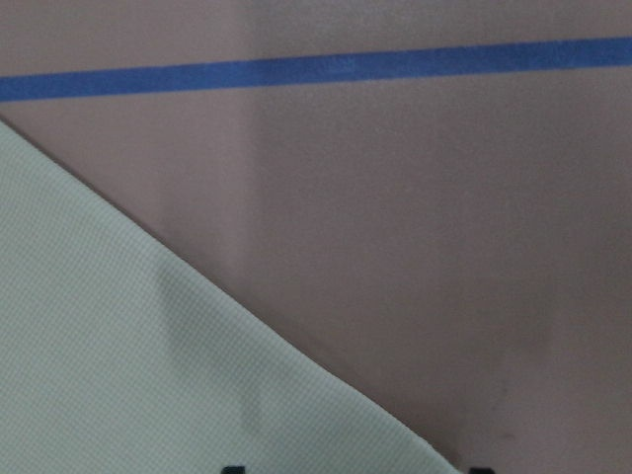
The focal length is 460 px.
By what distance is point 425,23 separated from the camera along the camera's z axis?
0.543 ft

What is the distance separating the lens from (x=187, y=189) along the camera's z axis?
0.177 meters

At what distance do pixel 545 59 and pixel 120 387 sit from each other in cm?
20.3

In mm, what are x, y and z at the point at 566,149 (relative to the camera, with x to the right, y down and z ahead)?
(89, -31, 163)

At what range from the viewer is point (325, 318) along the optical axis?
174 millimetres

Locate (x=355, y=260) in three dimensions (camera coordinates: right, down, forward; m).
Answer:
(0.014, 0.009, 0.172)

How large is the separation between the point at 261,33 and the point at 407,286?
11.0 cm

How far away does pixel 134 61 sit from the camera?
6.96 inches

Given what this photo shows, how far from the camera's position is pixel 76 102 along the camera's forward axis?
0.180 meters

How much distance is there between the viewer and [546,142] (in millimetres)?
163

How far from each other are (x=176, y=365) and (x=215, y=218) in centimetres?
6.1

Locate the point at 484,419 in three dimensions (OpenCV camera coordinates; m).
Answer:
(0.062, 0.069, 0.170)

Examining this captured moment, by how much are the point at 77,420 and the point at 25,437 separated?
2.4 cm

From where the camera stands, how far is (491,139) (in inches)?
6.50

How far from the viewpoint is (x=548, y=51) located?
0.162 meters

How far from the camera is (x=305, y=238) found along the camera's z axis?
0.174 metres

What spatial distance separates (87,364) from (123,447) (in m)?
0.037

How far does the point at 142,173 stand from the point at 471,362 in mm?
145
